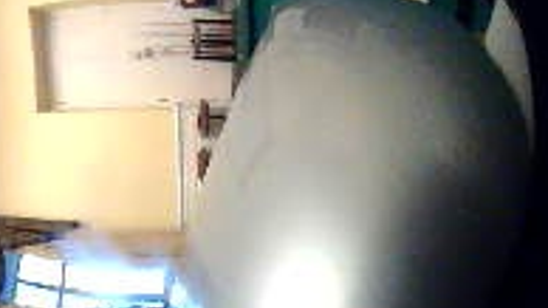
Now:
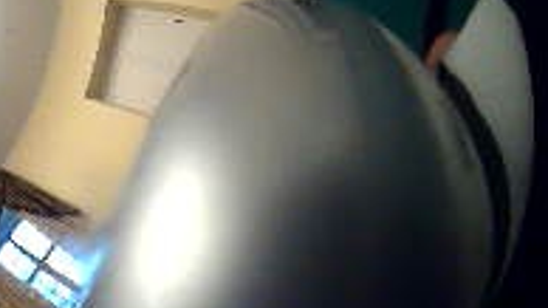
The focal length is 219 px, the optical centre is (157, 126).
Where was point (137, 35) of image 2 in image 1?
[68, 36]
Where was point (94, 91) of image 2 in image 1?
[42, 103]
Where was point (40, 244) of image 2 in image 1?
[52, 270]
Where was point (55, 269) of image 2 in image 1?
[77, 287]
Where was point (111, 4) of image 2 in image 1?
[33, 13]
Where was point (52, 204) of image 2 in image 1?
[48, 227]
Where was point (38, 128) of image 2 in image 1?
[0, 160]
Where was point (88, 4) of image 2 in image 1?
[10, 19]
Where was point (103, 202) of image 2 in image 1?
[92, 205]
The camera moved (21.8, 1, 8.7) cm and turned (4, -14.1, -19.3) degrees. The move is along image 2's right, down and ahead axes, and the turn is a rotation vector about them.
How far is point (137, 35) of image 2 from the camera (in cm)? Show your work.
Match in image 1: (68, 36)
Lens distortion: too large to triangulate
Depth by eye ≈ 317.4 cm
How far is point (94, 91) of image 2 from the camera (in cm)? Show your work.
Match in image 1: (42, 103)
Lens distortion: too large to triangulate
Depth by eye ≈ 334.1 cm
